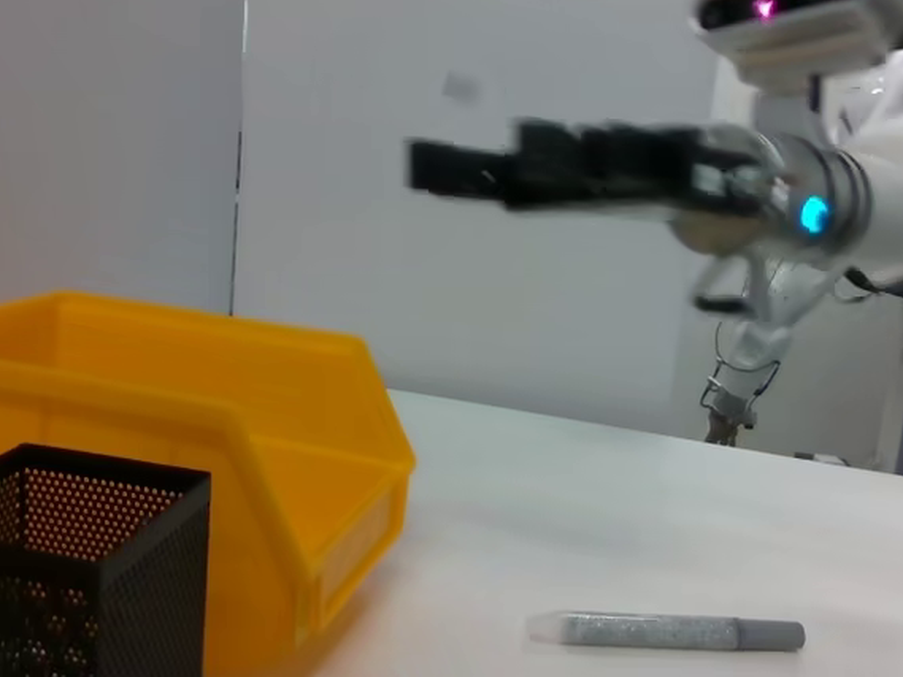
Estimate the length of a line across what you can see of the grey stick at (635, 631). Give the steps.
True size: about 12.9 cm
Opposite edges: (527, 628), (805, 636)
Size in pixels = sqrt((805 - 527)^2 + (636 - 628)^2) = 278 px
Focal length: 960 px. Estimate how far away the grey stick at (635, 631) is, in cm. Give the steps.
Depth = focal length * true size / size in pixels = 960 * 12.9 / 278 = 44.5 cm
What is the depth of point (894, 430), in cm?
196.4
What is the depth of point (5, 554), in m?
0.263
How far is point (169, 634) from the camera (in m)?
0.306
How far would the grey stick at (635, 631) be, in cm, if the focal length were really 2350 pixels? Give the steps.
Depth = focal length * true size / size in pixels = 2350 * 12.9 / 278 = 109.0 cm
